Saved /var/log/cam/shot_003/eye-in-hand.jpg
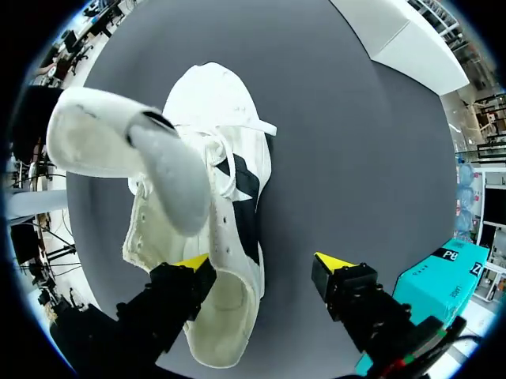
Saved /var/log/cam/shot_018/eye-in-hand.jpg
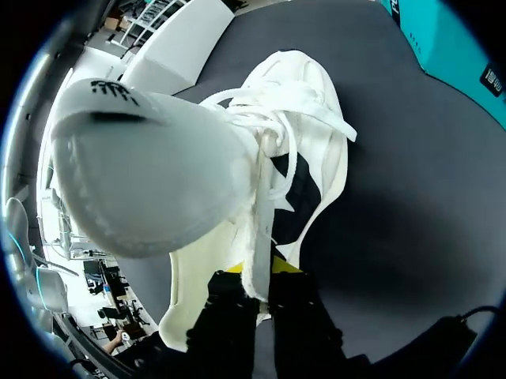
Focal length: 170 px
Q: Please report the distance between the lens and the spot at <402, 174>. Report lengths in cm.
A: The spot at <402, 174> sits about 12.2 centimeters away.
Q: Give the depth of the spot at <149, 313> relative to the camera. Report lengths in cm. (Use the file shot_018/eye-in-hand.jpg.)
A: 35.4 centimeters, roughly.
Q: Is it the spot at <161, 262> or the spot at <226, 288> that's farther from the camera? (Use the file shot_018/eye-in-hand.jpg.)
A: The spot at <161, 262> is further away.
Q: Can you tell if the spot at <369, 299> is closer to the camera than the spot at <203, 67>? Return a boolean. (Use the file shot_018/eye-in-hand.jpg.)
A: true
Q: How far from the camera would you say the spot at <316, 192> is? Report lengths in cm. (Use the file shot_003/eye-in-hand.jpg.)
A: The camera is 19.1 centimeters from the spot at <316, 192>.
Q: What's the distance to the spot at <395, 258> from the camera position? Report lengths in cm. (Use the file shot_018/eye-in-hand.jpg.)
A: The spot at <395, 258> sits about 11.8 centimeters away.
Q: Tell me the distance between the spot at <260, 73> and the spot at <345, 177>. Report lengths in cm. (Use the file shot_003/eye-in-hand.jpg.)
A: Just about 17.9 centimeters.
